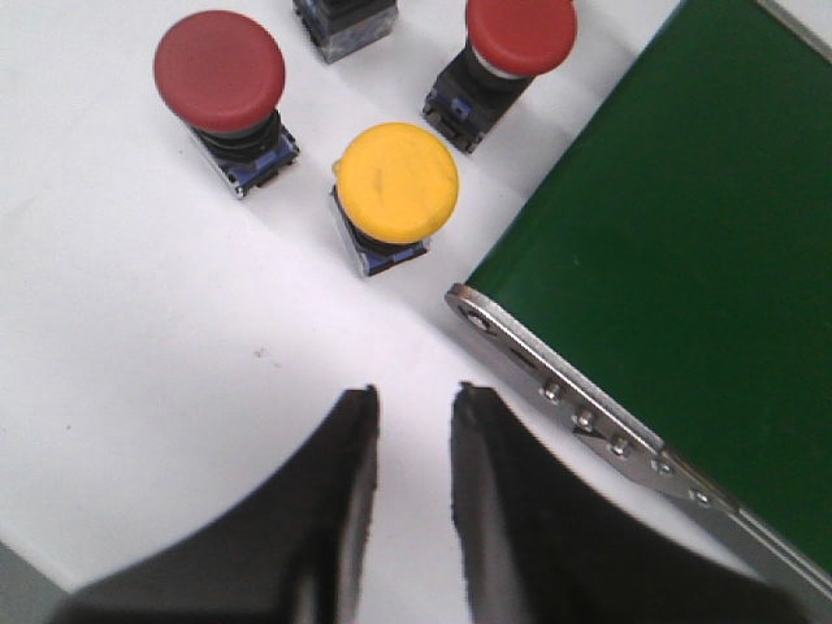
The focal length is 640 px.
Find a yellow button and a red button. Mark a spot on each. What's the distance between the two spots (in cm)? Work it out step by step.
Yellow button: pixel (397, 176), depth ≈ 19.6 cm
Red button: pixel (217, 65), depth ≈ 19.2 cm
Offset across the image ≈ 6.2 cm
Depth offset = 19.6 - 19.2 = 0.4 cm
Distance = sqrt(offset across the image^2 + depth offset^2) = sqrt(6.2^2 + 0.4^2) = 6.2 cm
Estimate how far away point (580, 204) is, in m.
0.210
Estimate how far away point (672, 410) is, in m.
0.204
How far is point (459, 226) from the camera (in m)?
0.274
